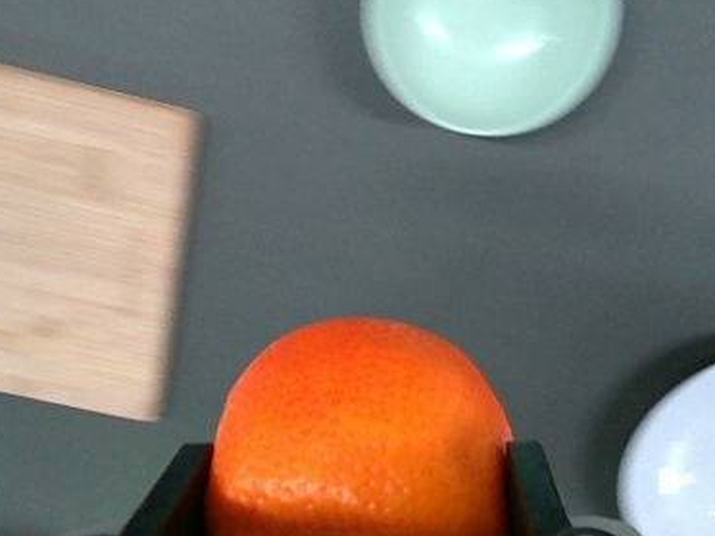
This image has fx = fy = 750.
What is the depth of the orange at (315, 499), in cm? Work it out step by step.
Real size ≈ 5.6 cm
Edge pixels: (206, 501), (504, 497)
Size in the image = √((504 - 206)² + (501 - 497)²) = 298 px
Distance = focal length · real size / size in the image = 750 · 5.6 / 298 = 14.1 cm
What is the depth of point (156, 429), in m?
0.566
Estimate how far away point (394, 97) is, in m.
0.478
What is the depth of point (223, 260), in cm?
51.8
